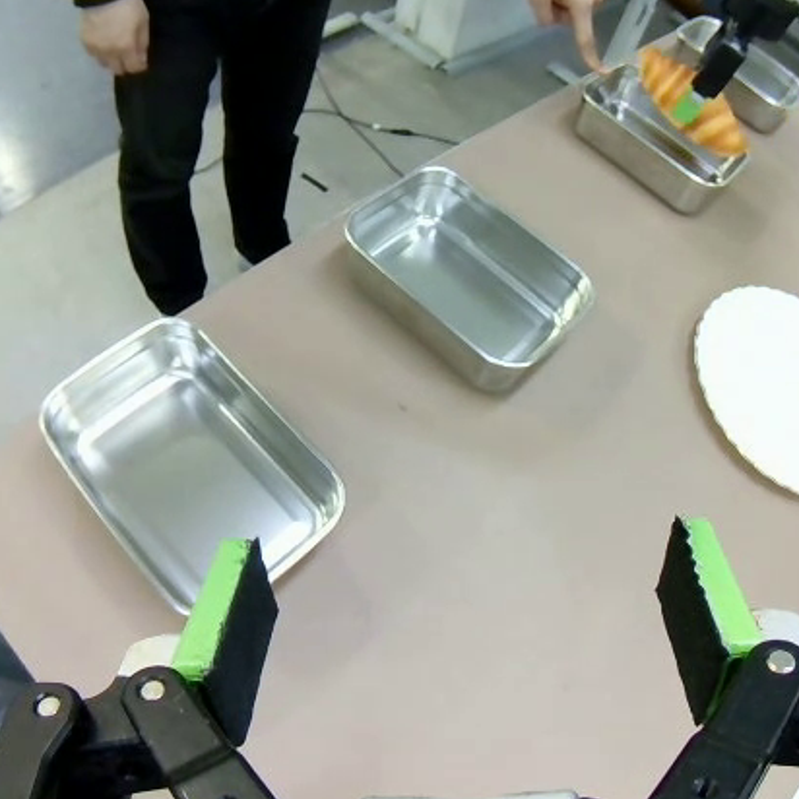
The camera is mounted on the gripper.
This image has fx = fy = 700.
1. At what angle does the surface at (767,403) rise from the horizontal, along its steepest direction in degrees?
3
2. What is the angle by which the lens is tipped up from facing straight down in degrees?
30
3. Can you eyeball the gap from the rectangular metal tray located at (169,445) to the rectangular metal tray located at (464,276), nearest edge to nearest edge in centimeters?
12.6
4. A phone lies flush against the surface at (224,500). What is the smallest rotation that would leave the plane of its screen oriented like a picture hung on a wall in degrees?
88
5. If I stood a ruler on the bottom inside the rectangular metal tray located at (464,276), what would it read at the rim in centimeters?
5.0
